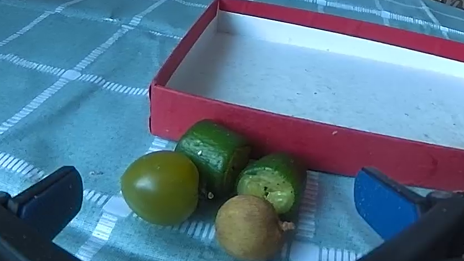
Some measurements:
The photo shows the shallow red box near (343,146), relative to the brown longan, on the right.
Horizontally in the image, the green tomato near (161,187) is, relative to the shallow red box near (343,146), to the left.
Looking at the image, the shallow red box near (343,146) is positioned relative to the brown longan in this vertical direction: up.
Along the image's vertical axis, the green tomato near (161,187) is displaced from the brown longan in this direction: up.
